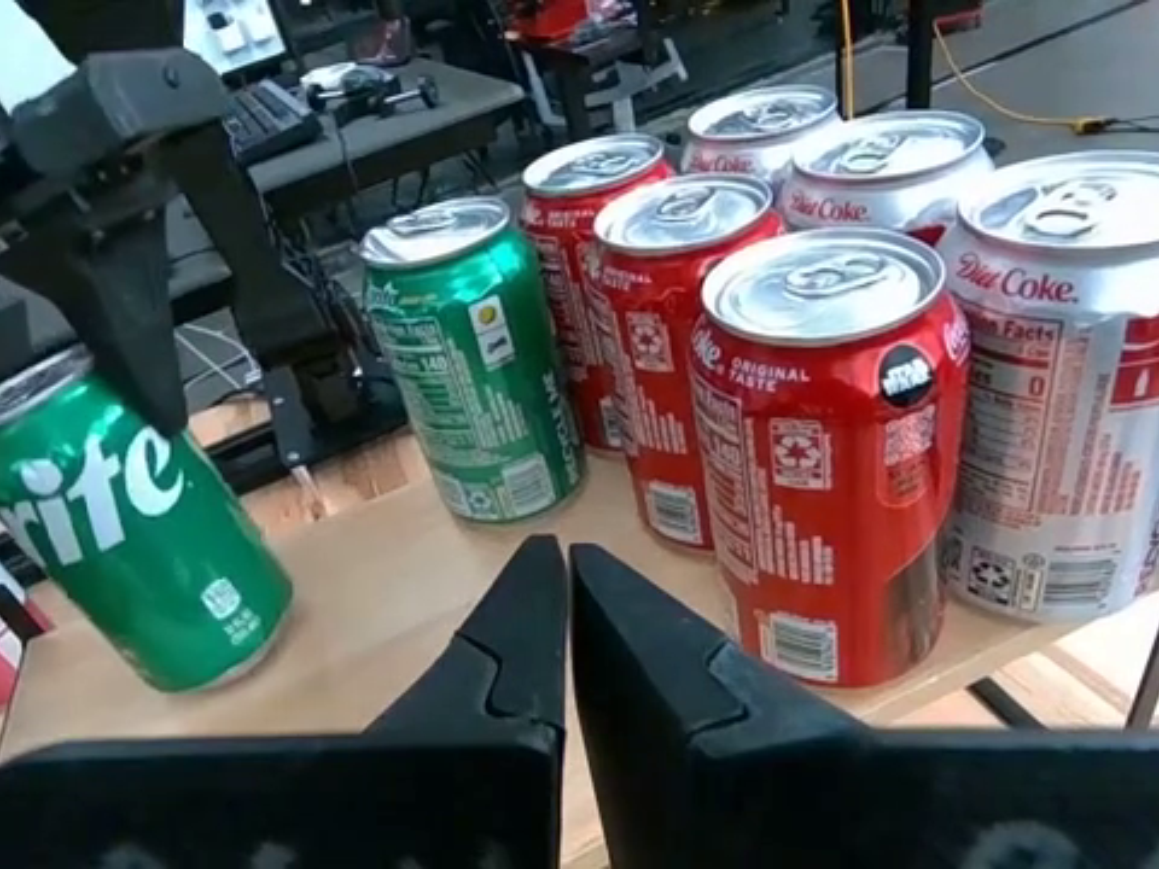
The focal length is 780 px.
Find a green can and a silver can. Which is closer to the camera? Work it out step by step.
Green can: at (462, 363), depth ≈ 27.5 cm
Silver can: at (1073, 363), depth ≈ 17.8 cm
Comparison: 17.8 < 27.5
Closer to the camera: silver can
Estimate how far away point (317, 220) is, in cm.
109.9
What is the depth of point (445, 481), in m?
0.32
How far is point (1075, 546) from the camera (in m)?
0.21
